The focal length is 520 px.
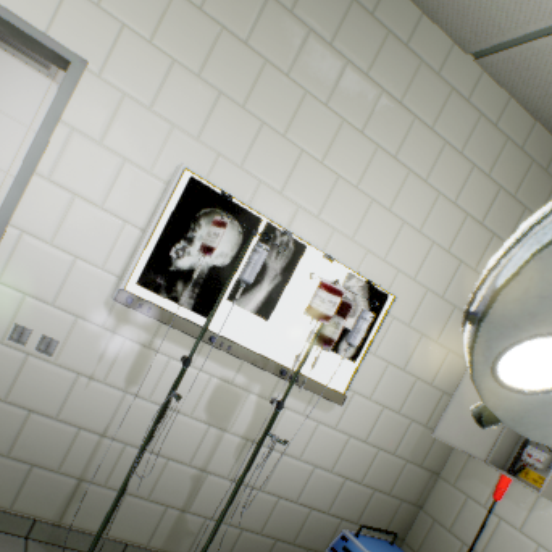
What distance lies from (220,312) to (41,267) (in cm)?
86

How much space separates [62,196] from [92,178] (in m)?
0.16

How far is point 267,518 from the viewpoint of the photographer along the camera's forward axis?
9.59 feet

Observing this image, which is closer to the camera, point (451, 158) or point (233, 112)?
point (233, 112)

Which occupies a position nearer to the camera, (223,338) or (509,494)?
(223,338)

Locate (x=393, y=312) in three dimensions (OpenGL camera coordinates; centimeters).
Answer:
(67, -23, -310)

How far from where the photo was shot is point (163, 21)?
2.36 metres

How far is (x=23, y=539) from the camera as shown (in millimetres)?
2316

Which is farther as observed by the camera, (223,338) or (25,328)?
(223,338)

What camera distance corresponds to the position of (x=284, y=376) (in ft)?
8.92

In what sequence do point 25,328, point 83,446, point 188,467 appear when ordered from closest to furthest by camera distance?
1. point 25,328
2. point 83,446
3. point 188,467

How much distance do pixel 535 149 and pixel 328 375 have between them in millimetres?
1887

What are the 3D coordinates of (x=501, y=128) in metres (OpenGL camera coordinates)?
(1.29, 0.84, -3.23)

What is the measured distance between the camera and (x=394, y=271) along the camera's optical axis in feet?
10.0

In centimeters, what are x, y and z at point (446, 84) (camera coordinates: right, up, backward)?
(91, 102, -303)

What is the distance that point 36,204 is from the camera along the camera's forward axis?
2.22 m

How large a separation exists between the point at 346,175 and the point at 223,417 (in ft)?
4.76

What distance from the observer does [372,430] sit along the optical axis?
3.15m

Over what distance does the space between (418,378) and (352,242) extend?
100cm

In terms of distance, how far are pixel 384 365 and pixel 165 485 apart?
4.76ft

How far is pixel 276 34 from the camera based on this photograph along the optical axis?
8.49ft

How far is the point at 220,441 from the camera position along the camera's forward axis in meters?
2.73

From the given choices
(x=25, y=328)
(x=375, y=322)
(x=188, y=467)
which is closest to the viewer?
(x=25, y=328)
